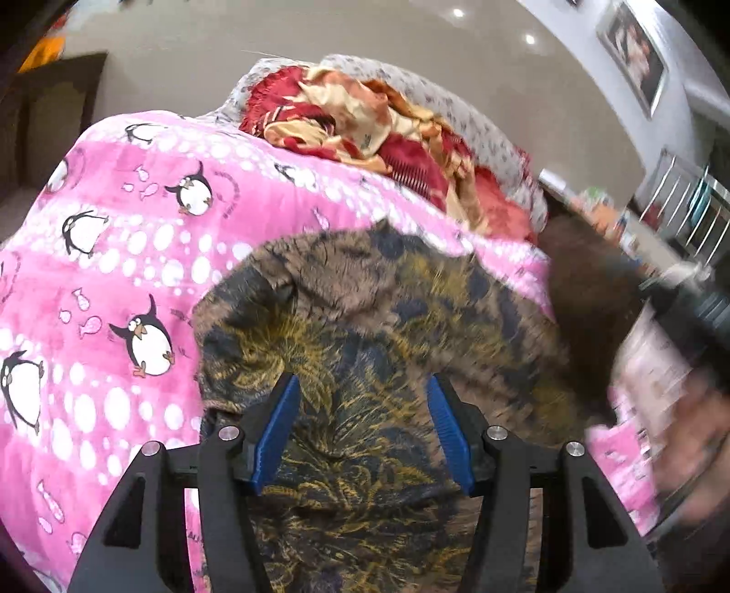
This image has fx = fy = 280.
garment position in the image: <365, 319>
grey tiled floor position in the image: not in frame
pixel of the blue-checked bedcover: not in this picture
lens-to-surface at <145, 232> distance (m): 0.172
